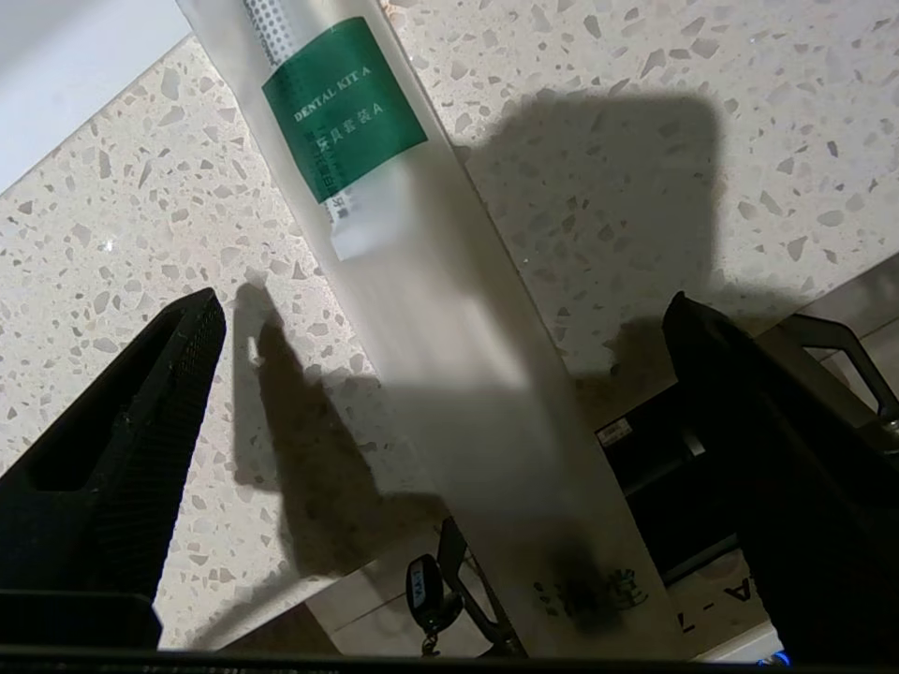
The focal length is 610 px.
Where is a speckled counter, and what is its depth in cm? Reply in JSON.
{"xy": [79, 329], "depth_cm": 16.0}
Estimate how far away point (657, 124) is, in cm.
13.0
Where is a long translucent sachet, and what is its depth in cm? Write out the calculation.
Pixel: (396, 235)
Edges: (369, 359), (524, 281)
Size in pixels = sqrt((524 - 369)**2 + (359 - 281)**2) = 174 px
True size ~ 4.0 cm
Depth = focal length * true size / size in pixels = 610 * 4.0 / 174 = 14.0 cm
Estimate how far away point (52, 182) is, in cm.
15.1
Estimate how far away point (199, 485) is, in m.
0.16
